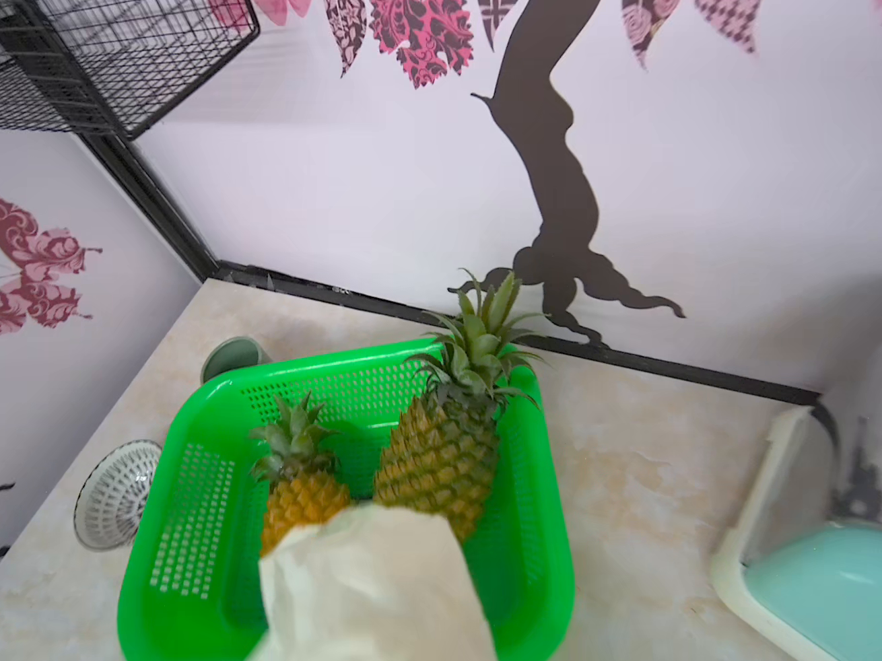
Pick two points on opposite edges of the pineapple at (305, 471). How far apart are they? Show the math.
Real span: about 8.3 cm
Edges: (254, 477), (335, 468)
Span in pixels = sqrt((335 - 254)^2 + (477 - 468)^2) = 81 px
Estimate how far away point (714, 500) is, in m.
0.40
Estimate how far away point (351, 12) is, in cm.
36.2
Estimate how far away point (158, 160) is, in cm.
63.3
